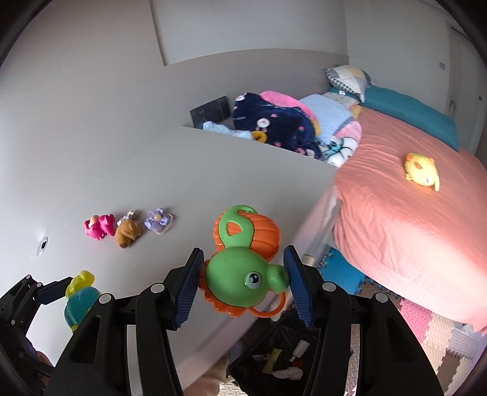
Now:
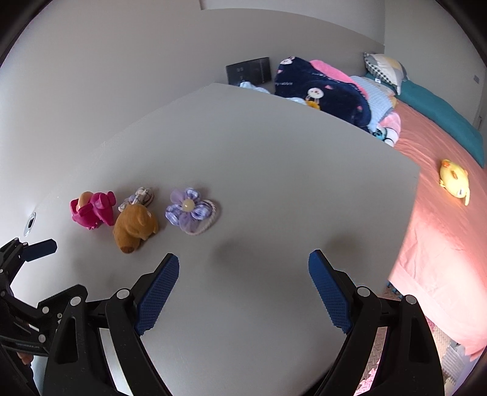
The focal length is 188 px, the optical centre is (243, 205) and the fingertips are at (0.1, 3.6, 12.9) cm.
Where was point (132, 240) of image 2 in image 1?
[126, 239]
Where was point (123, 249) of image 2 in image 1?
[121, 245]
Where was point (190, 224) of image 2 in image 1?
[158, 228]
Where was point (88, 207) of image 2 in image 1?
[97, 224]
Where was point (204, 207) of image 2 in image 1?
[166, 217]
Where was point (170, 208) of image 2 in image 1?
[147, 220]
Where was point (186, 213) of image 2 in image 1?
[156, 221]
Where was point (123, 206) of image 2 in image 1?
[120, 221]
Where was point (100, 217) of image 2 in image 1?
[105, 230]
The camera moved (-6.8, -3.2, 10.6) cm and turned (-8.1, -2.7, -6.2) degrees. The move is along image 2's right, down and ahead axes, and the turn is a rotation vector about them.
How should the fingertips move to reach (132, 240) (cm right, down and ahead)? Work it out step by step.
In image 1: (126, 239)
Lens distortion: large, but it mostly cancels out here
With the camera's turn undone = (126, 239) rotated by (8.1, 2.7, 6.2) degrees = (138, 200)
Disparity in y = 200 - 240 = -40 px
Pixels from centre = 200 - 205 = -5 px
Depth = (focal length * move down - pixels from centre * move ahead) / disparity = (188 * (-3.2) - (-5) * 10.6) / (-40) = (-601.6 - (-53)) / (-40) = -548.6 / (-40) = 13.7 cm
Right of the camera ~ -9.4 cm
Down from the camera ~ 3.0 cm
Offset = (right, down, depth) - fingertips = (-9.4, 3.0, 13.7) - (0.1, 3.6, 12.9) = (-9.5, -0.6, 0.8) cm
Between the fingers? no
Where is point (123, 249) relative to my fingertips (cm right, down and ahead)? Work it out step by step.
In image 1: (121, 245)
Lens distortion: large, but it mostly cancels out here
With the camera's turn undone = (121, 245) rotated by (8.1, 2.7, 6.2) degrees = (133, 205)
Disparity in y = 205 - 249 = -44 px
Pixels from centre = 205 - 205 = 0 px
Depth = (focal length * move down - pixels from centre * move ahead) / disparity = (188 * (-3.2) - 0 * 10.6) / (-44) = (-601.6 - 0) / (-44) = -601.6 / (-44) = 13.7 cm
Right of the camera ~ -10.5 cm
Down from the camera ~ 3.9 cm
Offset = (right, down, depth) - fingertips = (-10.5, 3.9, 13.7) - (0.1, 3.6, 12.9) = (-10.6, 0.3, 0.8) cm
Between the fingers? no
